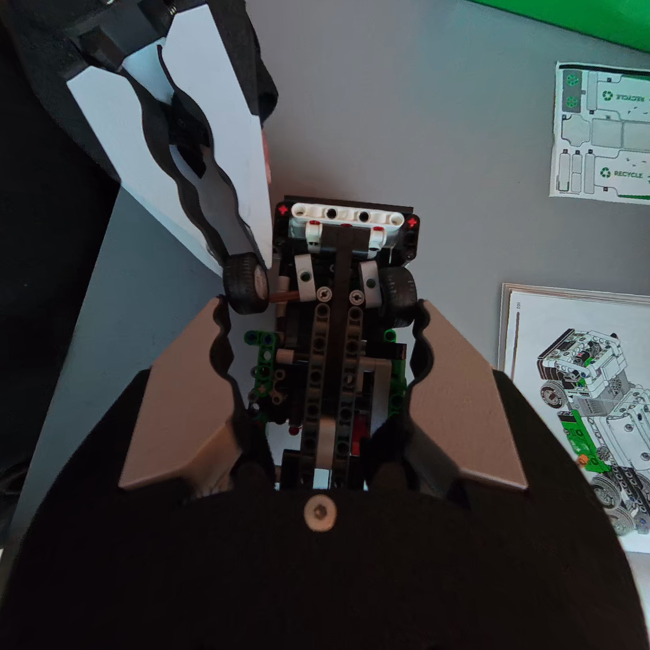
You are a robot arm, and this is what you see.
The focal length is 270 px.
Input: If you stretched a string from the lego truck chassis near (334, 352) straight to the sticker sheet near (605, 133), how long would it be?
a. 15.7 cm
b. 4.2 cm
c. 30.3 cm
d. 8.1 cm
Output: c. 30.3 cm
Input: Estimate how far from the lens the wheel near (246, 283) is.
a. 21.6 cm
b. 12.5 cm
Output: b. 12.5 cm
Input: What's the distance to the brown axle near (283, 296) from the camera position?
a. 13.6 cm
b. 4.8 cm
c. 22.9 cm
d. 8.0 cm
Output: a. 13.6 cm
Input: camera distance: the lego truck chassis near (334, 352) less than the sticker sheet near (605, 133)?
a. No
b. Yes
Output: b. Yes
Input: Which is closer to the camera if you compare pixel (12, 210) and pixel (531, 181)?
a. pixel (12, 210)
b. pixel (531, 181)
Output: a. pixel (12, 210)
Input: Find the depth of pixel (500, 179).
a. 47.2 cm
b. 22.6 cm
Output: b. 22.6 cm
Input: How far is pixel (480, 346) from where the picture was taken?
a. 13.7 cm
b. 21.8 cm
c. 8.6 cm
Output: b. 21.8 cm
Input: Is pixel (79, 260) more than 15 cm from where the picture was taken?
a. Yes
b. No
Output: a. Yes
